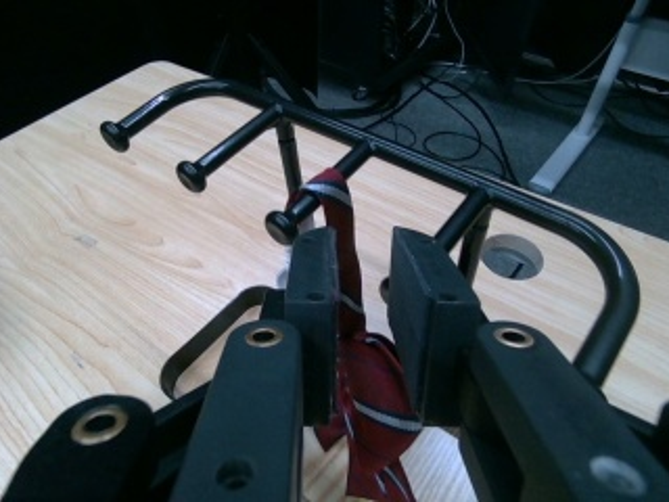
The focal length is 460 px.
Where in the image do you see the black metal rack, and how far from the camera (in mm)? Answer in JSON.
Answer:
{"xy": [467, 183], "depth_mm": 147}

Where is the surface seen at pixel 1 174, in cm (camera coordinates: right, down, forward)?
(-35.8, -8.2, 47.6)

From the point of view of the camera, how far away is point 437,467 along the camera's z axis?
25.7cm

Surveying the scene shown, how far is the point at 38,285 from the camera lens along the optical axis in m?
0.372

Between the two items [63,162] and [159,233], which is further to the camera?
[63,162]

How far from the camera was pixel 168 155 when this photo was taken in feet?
1.588

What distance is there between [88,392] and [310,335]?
0.959 ft

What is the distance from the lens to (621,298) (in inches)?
4.52

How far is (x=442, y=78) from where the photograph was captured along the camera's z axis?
1.808 metres

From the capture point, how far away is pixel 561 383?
0.062 m

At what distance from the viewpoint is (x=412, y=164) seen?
156 mm

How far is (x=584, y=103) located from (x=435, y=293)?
73.90 inches

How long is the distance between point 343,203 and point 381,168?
0.310 meters

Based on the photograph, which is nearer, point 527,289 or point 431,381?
point 431,381

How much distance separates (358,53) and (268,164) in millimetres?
1291

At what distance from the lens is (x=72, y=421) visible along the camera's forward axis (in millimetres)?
57

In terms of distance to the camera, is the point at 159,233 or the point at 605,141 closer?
the point at 159,233

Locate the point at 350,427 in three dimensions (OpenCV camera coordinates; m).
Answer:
(0.007, 0.080, 0.205)
